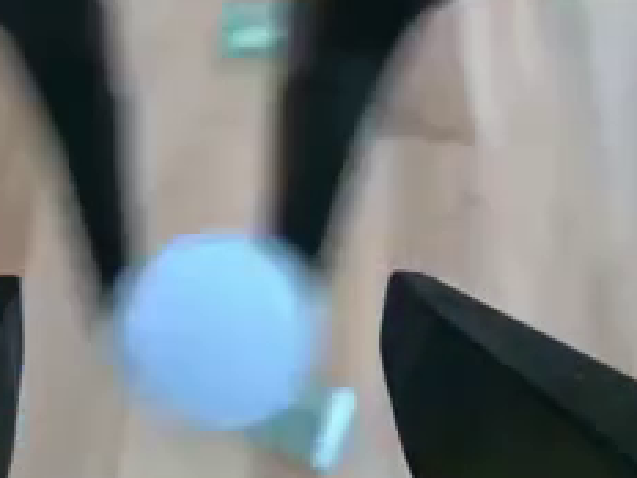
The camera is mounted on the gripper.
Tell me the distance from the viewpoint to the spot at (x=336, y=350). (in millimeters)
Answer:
327
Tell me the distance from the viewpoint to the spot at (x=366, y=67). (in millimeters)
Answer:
138
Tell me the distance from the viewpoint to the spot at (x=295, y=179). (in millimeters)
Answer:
140
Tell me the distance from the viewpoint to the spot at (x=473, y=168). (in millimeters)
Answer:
362
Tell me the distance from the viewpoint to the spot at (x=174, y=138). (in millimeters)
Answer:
348
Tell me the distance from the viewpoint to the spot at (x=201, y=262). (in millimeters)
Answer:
115
